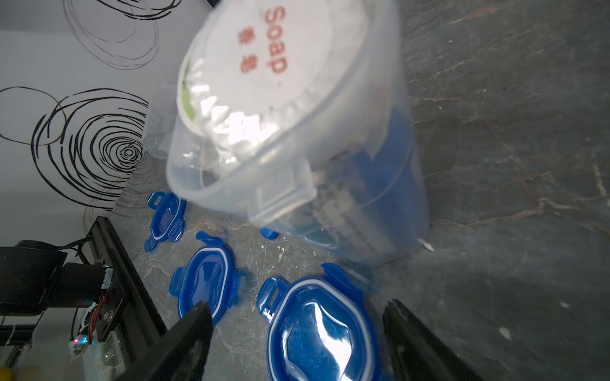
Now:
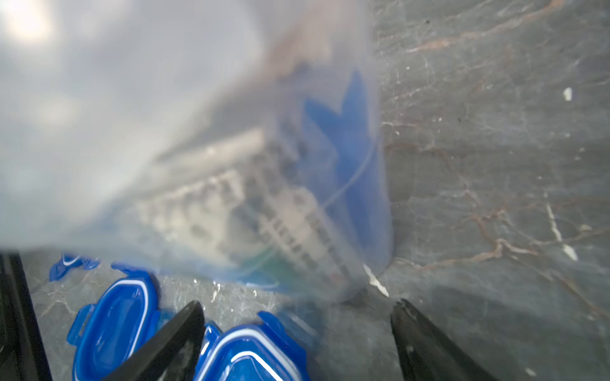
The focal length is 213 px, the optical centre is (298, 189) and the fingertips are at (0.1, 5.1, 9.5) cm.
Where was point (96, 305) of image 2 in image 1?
[186, 268]
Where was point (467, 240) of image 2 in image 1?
[509, 200]
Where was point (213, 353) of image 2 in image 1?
[286, 297]
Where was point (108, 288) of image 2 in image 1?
[194, 254]
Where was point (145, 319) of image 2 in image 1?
[227, 275]
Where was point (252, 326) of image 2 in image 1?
[316, 277]
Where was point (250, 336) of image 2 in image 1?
[315, 284]
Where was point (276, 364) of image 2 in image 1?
[339, 303]
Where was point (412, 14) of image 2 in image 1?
out of view
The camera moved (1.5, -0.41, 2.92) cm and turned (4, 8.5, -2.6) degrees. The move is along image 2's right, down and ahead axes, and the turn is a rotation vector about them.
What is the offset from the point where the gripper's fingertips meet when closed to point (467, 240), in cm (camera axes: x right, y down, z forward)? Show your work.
Same point in image 1: (509, 200)
Lens distortion: small, but non-square pixels can throw off triangulation
Depth ≈ 11.3 cm
Right of the camera ≈ 9.0 cm
Down from the camera ≈ 2.5 cm
From the fingertips = (right, down, depth) - fingertips = (9.0, 2.5, 11.3) - (0.1, 5.1, 9.5) = (8.9, -2.6, 1.8) cm
Between the fingers? no
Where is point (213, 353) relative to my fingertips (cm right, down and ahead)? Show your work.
Same point in image 1: (286, 297)
Lens distortion: small
Corrected for the turn = (286, 297) rotated by (-4, -8.5, 2.6) degrees = (247, 318)
Parallax in y = 318 - 353 = -35 px
Pixels from centre = 318 - 189 = 129 px
Depth = (focal length * move down - pixels from centre * move ahead) / parallax = (213 * (-0.41) - 129 * 2.92) / (-35) = (-87.33 - 376.68) / (-35) = -464.01 / (-35) = 13.3 cm
Right of the camera ≈ -5.3 cm
Down from the camera ≈ 9.5 cm
From the fingertips = (right, down, depth) - fingertips = (-5.3, 9.5, 13.3) - (0.1, 5.1, 9.5) = (-5.4, 4.4, 3.8) cm
Between the fingers? no
